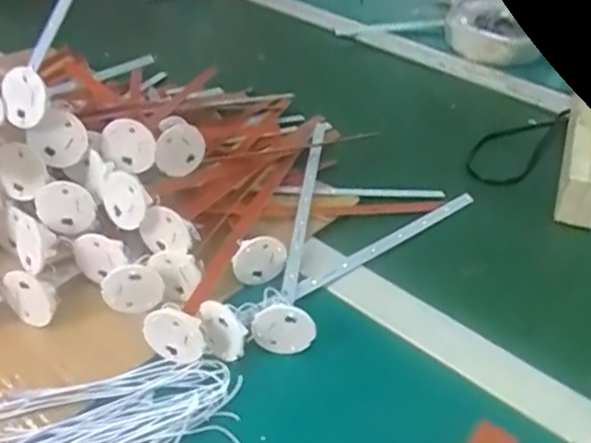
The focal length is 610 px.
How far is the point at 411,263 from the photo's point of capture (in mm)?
473

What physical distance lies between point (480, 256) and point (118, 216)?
288 mm

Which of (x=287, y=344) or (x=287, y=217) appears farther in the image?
(x=287, y=217)

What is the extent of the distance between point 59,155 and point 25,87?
4.8cm

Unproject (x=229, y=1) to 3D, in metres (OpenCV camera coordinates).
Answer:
(-0.110, -0.367, 1.020)

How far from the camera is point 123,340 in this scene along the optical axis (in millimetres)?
407

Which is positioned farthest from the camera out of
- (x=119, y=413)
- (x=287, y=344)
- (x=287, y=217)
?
(x=287, y=217)

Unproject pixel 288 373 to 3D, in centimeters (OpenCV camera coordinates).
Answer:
(-0.4, 9.4, 37.7)

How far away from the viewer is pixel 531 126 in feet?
2.205

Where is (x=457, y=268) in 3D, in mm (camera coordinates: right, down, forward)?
(129, 37, 484)

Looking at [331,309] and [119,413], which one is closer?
[119,413]

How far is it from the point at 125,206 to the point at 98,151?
0.052 metres

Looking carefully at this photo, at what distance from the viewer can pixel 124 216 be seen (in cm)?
41.0

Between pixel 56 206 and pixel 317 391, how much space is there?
21.5 centimetres

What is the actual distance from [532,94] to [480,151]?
17.5cm

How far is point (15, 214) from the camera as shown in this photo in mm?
423

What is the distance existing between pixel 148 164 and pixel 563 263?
34.2cm

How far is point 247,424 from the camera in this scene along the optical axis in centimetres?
35.4

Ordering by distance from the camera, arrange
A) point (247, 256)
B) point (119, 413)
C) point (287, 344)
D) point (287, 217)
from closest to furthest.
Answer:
point (119, 413), point (287, 344), point (247, 256), point (287, 217)

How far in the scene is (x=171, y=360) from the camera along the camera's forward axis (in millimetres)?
367

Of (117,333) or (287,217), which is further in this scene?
(287,217)

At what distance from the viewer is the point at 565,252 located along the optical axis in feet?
1.689

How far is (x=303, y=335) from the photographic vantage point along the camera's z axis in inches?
14.92
